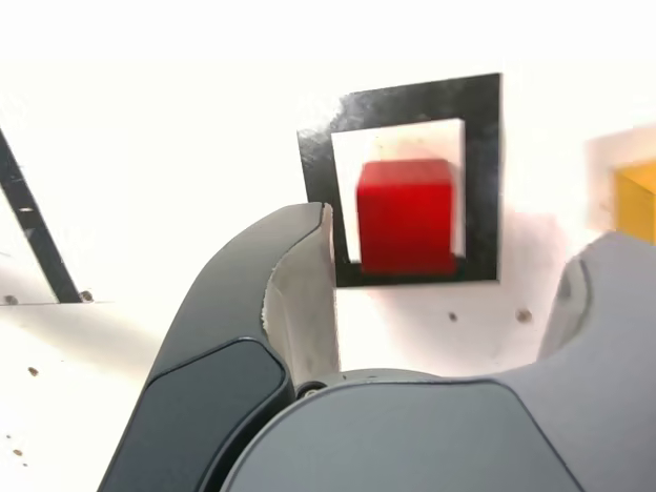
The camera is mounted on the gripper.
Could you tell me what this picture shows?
A grey gripper reaches over a bright white surface towards a red block at a black square outline, with part of a yellow-orange block at the right edge.
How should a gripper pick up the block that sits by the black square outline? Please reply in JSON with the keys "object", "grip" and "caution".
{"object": "red cube", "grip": "centre the open jaws around two opposite sides, then close gently", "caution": "lift straight up so it does not tip or drag on the surface"}
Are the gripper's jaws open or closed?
The jaws are open.
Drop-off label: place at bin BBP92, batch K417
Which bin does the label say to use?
Bin BBP92
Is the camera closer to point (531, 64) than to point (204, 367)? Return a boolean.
False
